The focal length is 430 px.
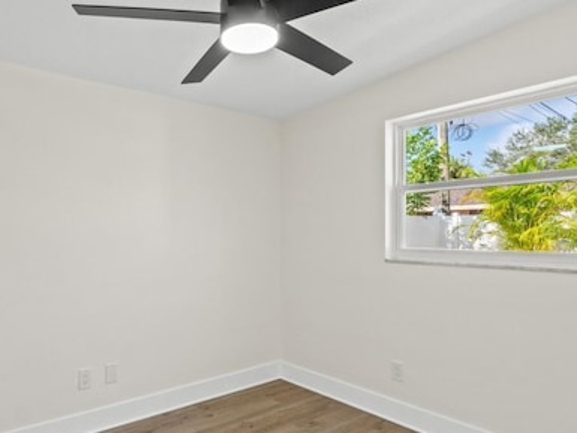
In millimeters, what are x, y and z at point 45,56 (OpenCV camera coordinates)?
(-1365, -901, 2228)

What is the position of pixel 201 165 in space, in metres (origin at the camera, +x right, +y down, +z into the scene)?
(-0.68, -0.39, 3.21)

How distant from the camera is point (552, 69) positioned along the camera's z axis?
2515 millimetres

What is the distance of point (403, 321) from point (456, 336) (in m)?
0.33

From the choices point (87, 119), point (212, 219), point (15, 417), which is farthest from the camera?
point (212, 219)

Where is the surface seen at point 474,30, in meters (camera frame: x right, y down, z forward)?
(1.00, -1.03, 2.64)

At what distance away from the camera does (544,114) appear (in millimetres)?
2662

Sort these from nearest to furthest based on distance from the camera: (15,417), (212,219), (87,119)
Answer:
(15,417), (87,119), (212,219)

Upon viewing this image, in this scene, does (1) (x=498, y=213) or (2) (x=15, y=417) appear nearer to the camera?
(2) (x=15, y=417)

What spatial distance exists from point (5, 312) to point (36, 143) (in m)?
1.00

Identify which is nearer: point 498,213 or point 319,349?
point 498,213

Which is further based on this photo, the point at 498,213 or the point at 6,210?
the point at 498,213

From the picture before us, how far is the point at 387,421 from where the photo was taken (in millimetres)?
2948

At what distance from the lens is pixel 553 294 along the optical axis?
2.46m

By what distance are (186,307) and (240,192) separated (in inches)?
40.9

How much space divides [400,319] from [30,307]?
237cm

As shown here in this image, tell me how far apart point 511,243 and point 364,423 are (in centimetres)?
145

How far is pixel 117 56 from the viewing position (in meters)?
2.35

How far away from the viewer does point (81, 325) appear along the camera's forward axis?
2.48 metres

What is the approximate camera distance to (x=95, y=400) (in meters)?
2.52

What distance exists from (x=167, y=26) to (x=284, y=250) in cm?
216

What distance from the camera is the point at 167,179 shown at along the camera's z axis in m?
2.98

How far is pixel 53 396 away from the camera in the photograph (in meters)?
2.33
